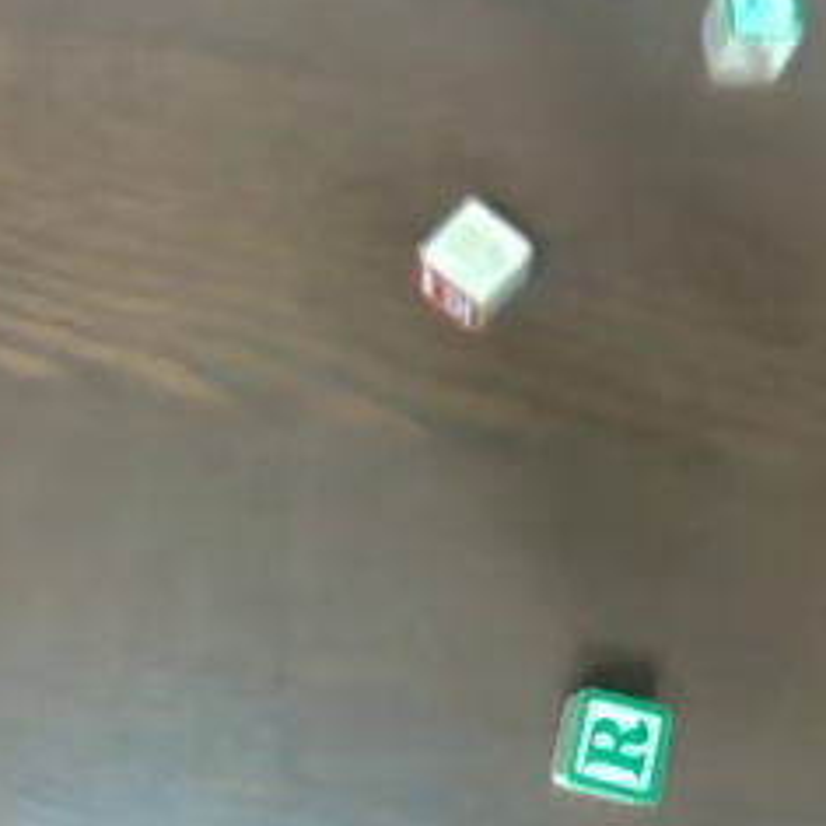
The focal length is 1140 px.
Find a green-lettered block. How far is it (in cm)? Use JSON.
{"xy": [614, 733], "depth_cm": 35.4}
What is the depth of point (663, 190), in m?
0.45
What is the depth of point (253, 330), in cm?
42.4
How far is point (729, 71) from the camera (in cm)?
46.1
